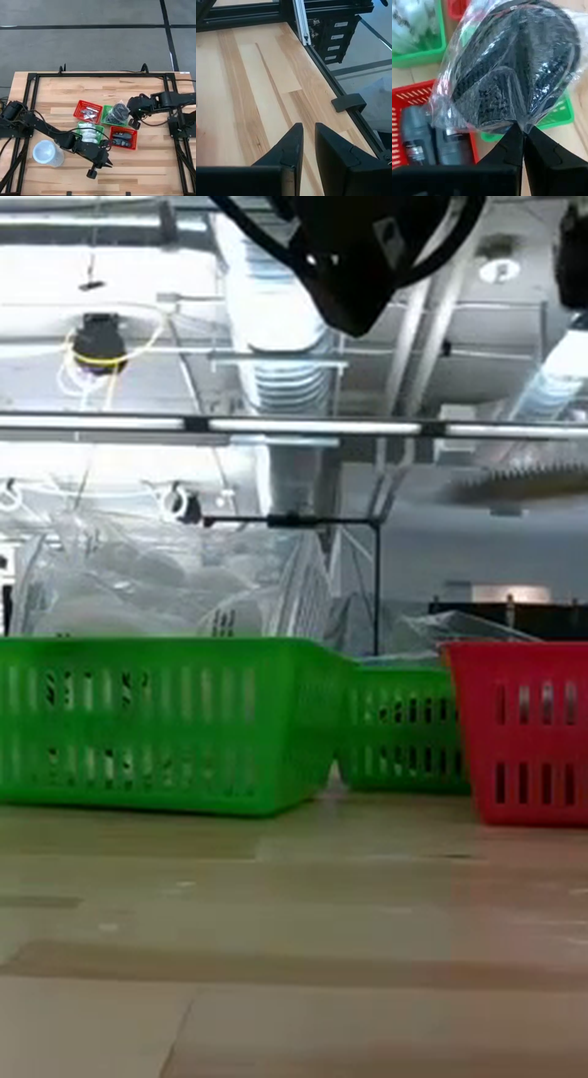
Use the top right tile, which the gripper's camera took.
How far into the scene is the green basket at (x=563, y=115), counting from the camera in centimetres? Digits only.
21.3
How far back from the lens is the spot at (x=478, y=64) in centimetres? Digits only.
10.9
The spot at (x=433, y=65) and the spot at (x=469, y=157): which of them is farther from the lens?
spot at (x=433, y=65)
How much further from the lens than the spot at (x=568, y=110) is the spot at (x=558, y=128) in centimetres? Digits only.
4.9
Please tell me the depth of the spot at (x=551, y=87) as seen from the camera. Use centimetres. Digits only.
9.7
